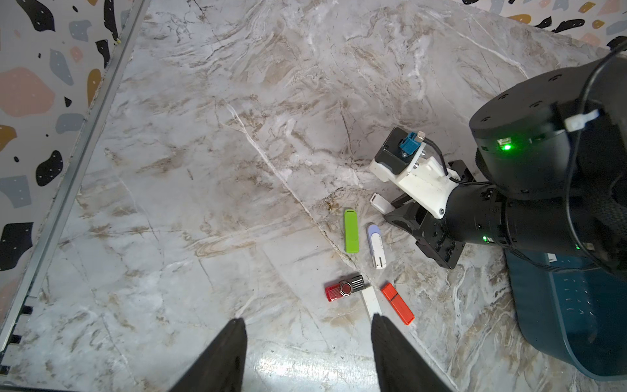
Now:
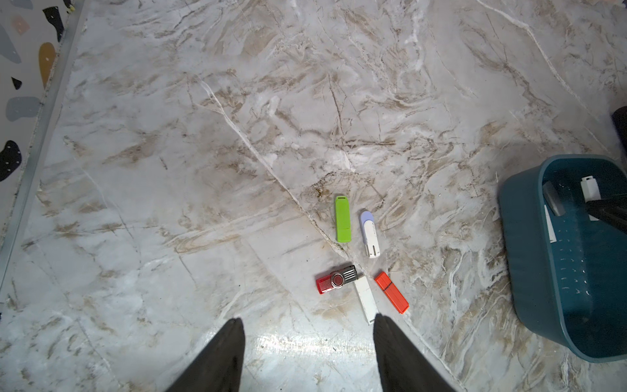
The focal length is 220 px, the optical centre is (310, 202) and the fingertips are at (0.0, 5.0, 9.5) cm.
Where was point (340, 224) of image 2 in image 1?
[348, 235]
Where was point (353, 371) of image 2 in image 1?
[359, 381]
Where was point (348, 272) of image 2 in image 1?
[356, 282]
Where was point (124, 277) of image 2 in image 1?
[147, 277]
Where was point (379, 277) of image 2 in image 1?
[385, 288]
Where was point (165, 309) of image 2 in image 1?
[182, 309]
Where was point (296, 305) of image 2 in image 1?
[305, 312]
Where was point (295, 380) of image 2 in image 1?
[302, 387]
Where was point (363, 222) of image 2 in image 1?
[370, 234]
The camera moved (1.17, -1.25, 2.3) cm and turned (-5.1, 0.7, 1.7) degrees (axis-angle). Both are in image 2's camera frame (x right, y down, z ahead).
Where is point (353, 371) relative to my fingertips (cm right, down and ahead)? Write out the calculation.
Same point in image 1: (359, 381)
Lens distortion: small
With the camera's turn undone = (359, 381) rotated by (5.1, -0.7, -1.7) degrees = (358, 349)
Disparity in y = 349 − 371 = -22 px
Pixels from centre = 349 − 202 = 147 px
Depth = (focal length × move down − pixels from centre × move ahead) ÷ disparity = (220 × (-1.25) − 147 × 2.3) ÷ (-22) = (-275 − 338.1) ÷ (-22) = -613.1 ÷ (-22) = 27.9 cm
Right of the camera ≈ 5.5 cm
Down from the camera ≈ 20.0 cm
From the fingertips = (right, down, depth) − fingertips = (5.5, 20.0, 27.9) − (0.0, 5.0, 9.5) = (5.5, 15.0, 18.4) cm
Between the fingers? no
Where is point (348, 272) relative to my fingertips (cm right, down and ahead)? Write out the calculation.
Same point in image 1: (356, 282)
Lens distortion: small, but non-square pixels can throw off triangulation
Depth ≈ 28.3 cm
Right of the camera ≈ 4.9 cm
Down from the camera ≈ 8.4 cm
From the fingertips = (right, down, depth) − fingertips = (4.9, 8.4, 28.3) − (0.0, 5.0, 9.5) = (4.9, 3.4, 18.8) cm
Between the fingers? no
